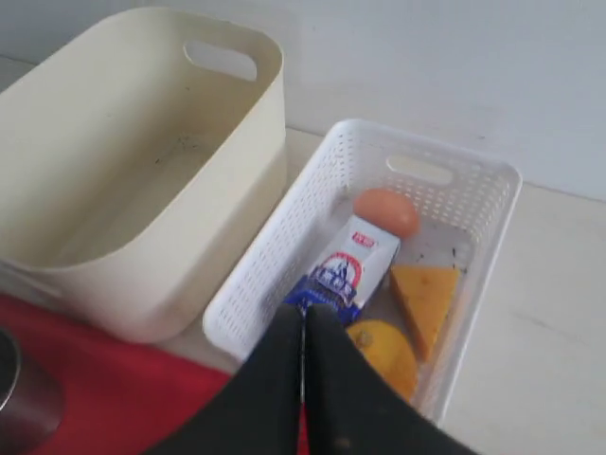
In the left-right direction, the egg located at (x=390, y=210) is displaced from the claw by 7.4 cm to the right.
Distance from the claw tips to the basket located at (x=464, y=191) is estimated at 28.6 cm.
